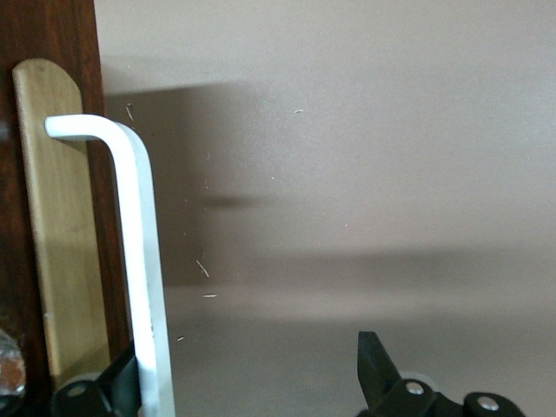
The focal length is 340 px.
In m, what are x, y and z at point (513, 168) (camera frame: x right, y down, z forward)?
(0.173, -0.032, 0.248)

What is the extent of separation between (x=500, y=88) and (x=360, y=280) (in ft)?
0.58

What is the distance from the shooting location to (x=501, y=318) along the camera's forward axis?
25.9 centimetres

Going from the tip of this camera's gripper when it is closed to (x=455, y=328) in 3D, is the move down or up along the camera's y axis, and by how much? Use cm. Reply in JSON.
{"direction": "down", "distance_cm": 3.0}

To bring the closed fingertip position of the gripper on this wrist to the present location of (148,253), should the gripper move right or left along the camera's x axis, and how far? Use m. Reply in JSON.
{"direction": "left", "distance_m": 0.037}

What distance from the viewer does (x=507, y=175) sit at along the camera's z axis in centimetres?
24.9

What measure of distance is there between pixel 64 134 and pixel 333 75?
0.638 feet

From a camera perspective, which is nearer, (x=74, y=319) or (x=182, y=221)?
(x=74, y=319)

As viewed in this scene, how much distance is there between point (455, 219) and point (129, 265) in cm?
23.3

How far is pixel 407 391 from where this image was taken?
0.10m

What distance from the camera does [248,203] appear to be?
27.4cm

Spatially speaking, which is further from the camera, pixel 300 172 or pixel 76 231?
pixel 300 172

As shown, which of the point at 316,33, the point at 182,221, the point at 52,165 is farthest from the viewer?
the point at 182,221

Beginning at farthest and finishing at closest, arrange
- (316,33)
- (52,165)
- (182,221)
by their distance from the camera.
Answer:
(182,221)
(316,33)
(52,165)

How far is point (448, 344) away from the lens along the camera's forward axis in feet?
0.87

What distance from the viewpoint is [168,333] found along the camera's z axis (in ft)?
0.96

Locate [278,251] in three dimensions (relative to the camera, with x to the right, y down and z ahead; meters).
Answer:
(-0.002, 0.032, 0.275)

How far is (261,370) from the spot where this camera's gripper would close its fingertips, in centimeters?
14.2

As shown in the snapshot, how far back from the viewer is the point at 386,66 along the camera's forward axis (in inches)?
9.92

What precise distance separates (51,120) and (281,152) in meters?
0.17

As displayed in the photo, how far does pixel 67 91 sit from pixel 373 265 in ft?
0.74

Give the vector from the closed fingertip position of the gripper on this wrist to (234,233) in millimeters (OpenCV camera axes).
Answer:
(-28, -45, 113)

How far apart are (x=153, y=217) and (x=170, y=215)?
0.16 meters

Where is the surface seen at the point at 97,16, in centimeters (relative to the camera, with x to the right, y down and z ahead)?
(-15.1, -16.1, 27.5)

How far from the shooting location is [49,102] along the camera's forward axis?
0.422ft

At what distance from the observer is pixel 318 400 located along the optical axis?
11.13 inches

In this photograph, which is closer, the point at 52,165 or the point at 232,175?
the point at 52,165
